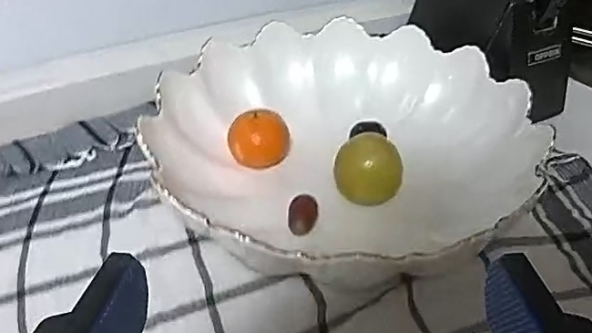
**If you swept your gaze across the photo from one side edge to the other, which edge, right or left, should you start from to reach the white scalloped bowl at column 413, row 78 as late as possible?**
Left.

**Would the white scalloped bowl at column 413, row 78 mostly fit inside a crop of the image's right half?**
Yes.

